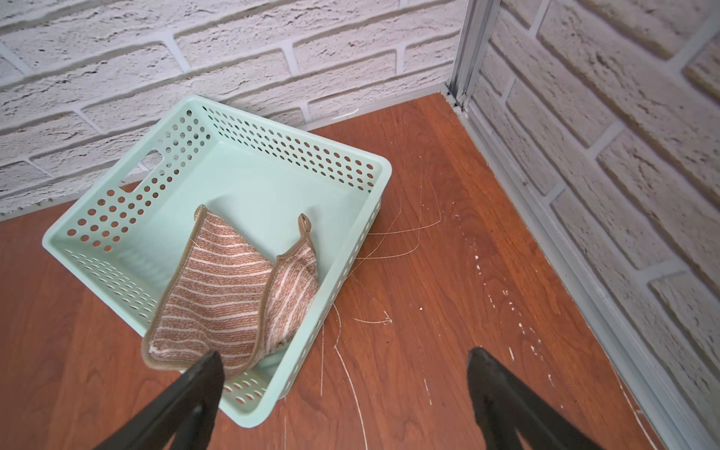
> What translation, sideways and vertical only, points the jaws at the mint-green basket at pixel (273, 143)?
Left: 0.117 m, up: 0.021 m.
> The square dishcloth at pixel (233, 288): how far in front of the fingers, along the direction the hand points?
0.176 m.
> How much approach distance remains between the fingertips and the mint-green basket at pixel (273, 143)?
0.310 m.
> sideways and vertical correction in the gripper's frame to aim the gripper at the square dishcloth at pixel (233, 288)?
Left: 0.144 m, down: 0.114 m.
